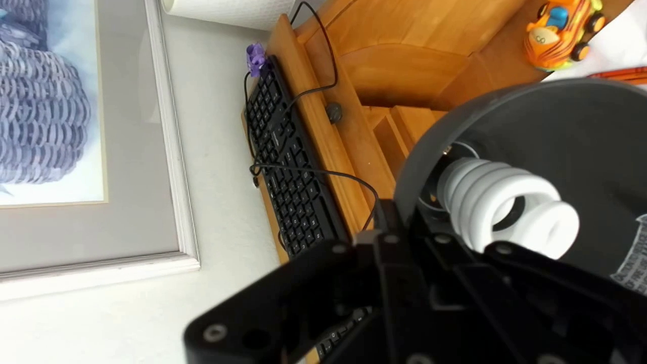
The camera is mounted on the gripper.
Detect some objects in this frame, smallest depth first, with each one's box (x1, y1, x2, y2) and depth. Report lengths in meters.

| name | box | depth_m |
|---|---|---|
| white spiral light bulb | [437, 158, 579, 259] | 0.178 |
| black keyboard | [246, 56, 348, 259] | 0.479 |
| white paper | [544, 0, 647, 81] | 0.552 |
| framed picture | [0, 0, 200, 300] | 0.563 |
| orange toy car | [524, 0, 606, 71] | 0.584 |
| purple flower | [246, 43, 265, 77] | 0.585 |

